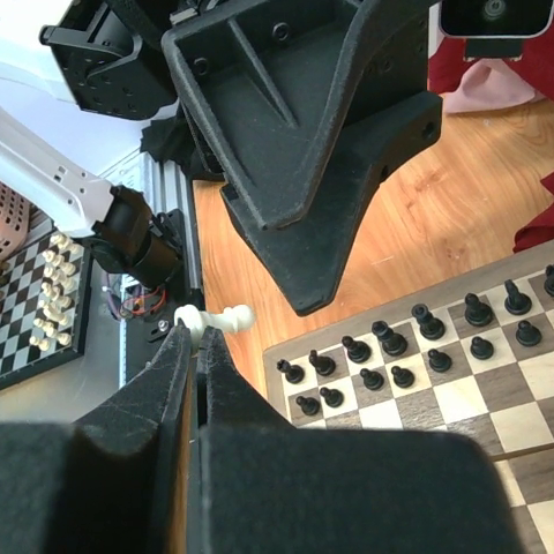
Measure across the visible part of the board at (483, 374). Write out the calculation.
Physical span ≈ 14.3 cm
Edges: (461, 276), (503, 456)
Span in the image = √((503 − 461)² + (456 − 276)²) = 185 px
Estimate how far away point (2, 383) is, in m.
0.761
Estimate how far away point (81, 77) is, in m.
0.296
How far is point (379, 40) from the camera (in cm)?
15.9
